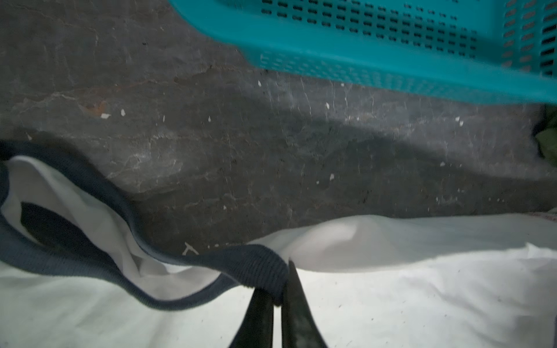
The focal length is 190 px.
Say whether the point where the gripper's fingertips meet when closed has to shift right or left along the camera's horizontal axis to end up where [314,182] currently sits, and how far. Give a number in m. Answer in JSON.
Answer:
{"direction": "right", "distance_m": 0.037}

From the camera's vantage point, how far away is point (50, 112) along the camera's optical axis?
0.161 m

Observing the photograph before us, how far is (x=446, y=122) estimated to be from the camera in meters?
0.223

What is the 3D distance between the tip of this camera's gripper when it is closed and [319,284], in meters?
0.127

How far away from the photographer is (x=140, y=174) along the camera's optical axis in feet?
0.564

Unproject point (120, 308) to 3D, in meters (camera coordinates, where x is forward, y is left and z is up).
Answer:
(0.168, 0.136, -0.113)

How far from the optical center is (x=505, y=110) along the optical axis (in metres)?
0.237

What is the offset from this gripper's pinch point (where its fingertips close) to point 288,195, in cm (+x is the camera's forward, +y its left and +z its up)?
(9.8, -1.1, 2.6)

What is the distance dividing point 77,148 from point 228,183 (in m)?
0.127

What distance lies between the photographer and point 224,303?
0.183m

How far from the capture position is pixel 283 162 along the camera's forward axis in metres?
0.192

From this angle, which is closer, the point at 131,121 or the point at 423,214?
the point at 131,121

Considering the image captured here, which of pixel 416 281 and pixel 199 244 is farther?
pixel 416 281

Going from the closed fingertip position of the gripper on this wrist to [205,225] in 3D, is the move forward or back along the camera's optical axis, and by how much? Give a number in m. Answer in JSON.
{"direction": "forward", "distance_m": 0.086}

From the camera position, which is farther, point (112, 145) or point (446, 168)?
point (446, 168)

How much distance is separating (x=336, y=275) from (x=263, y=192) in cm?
11.2

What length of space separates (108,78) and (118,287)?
16.9cm

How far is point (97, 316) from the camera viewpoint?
0.540 feet

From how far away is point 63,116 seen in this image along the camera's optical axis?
0.162 m

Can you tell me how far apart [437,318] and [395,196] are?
13.7cm

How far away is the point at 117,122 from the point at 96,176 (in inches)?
1.83

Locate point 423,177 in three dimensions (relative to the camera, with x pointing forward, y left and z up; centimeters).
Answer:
(21.9, -16.4, -0.9)

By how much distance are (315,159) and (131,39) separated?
19.4 cm

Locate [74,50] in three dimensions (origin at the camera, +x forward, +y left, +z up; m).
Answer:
(0.163, 0.171, 0.093)

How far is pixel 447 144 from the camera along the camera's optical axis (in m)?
0.223
